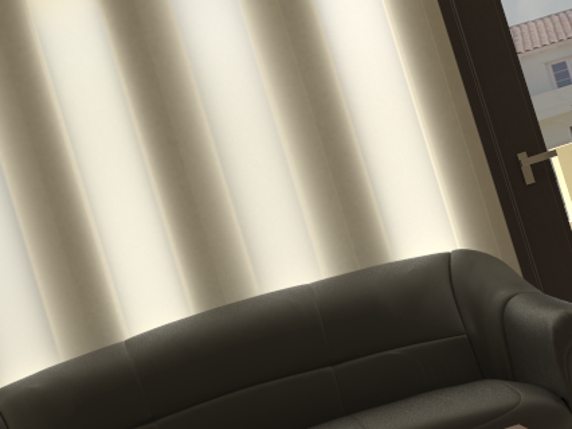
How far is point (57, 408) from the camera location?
426 centimetres

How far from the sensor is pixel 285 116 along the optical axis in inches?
187

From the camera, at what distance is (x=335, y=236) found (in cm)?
477

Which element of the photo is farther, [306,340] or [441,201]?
[441,201]

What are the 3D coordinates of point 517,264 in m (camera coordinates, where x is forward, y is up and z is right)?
(4.84, -0.20, 0.92)

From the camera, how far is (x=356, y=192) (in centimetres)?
478

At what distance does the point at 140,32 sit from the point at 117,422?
154 cm

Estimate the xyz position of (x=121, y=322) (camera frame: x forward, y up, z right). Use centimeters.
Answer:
(467, -42, -65)

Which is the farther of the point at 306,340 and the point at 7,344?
the point at 7,344

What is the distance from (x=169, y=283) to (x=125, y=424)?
0.67m

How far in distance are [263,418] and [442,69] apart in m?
1.59

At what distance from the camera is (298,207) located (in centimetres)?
476

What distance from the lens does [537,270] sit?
16.1 feet

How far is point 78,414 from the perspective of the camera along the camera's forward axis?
13.9ft

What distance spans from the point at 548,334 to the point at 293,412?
0.98 m

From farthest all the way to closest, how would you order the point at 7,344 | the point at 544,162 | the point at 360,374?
the point at 544,162
the point at 7,344
the point at 360,374

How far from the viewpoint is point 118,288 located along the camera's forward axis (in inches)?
184

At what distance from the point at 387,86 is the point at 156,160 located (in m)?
0.97

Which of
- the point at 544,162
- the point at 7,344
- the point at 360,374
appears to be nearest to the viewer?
the point at 360,374

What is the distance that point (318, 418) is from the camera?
4291 mm

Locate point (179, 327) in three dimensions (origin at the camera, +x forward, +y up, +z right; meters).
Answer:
(4.42, -0.42, -0.40)

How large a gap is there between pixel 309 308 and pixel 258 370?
30cm
